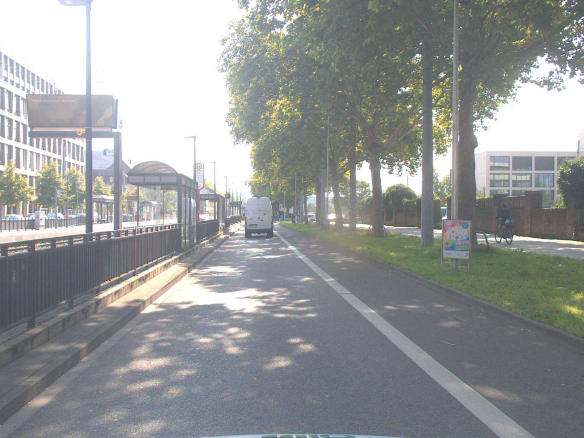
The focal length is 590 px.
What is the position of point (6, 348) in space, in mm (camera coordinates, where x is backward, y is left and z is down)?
(-5576, 2733, 1182)

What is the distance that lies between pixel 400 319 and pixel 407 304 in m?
1.54

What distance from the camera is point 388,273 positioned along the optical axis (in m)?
14.9

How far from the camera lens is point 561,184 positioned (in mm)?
30200

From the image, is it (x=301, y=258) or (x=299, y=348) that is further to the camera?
(x=301, y=258)

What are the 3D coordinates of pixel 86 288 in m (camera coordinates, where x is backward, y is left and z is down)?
(-8.63, 3.04, 0.98)

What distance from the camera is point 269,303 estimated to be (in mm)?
10329

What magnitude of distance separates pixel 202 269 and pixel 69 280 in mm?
9662

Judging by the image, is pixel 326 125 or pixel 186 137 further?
pixel 326 125

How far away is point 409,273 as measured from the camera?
556 inches

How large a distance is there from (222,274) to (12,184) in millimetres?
62702

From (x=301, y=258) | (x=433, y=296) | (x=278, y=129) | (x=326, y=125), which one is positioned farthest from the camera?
(x=278, y=129)

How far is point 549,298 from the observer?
32.1ft

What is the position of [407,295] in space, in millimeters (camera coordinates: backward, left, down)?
(-11095, -2162, 1368)

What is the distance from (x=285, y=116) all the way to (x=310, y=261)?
88.8 feet

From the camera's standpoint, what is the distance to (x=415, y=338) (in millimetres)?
7403

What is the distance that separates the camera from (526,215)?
3441cm

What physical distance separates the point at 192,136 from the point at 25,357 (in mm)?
21174

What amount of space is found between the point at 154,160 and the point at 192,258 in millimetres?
3476

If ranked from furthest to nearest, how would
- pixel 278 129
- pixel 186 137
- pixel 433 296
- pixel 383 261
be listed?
1. pixel 278 129
2. pixel 186 137
3. pixel 383 261
4. pixel 433 296

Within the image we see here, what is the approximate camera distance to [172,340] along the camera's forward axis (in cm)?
734

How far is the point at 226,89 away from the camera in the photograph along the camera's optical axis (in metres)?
35.1

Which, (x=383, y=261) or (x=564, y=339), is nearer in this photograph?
(x=564, y=339)
